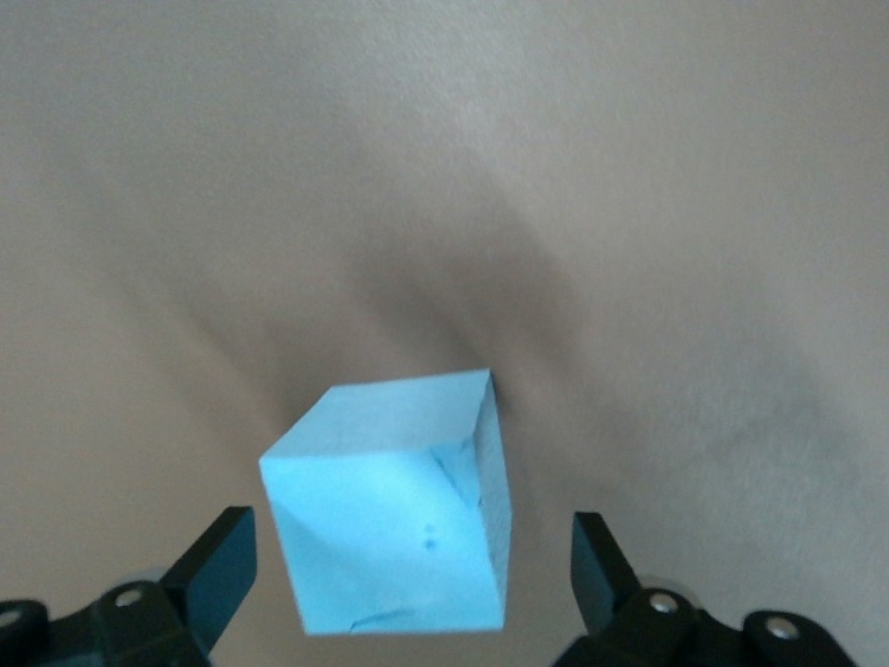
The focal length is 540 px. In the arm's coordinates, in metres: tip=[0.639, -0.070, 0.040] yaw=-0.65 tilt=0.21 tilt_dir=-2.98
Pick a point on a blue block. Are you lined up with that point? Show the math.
Blue block: pixel (386, 489)
Going straight down, the gripper lands at: (415, 543)
Gap right in the image ≈ -0.003 m
Gap up in the image ≈ 0.027 m
Image right, in the arm's axes = (cos(yaw), sin(yaw)) = (cos(-0.65), sin(-0.65)) = (0.796, -0.605)
Image up, in the arm's axes = (-sin(yaw), cos(yaw)) = (0.605, 0.796)
Move = gap right × image right + gap up × image up = -0.003 × (0.796, -0.605) + 0.027 × (0.605, 0.796) = (0.014, 0.023) m
Target = tip + move = (0.639, -0.070) + (0.014, 0.023) = (0.653, -0.047) m
Distance to move = √(0.014² + 0.023²) = 0.027 m
Lined up (within 0.02 m)? 0.027 ≥ 0.02, so no
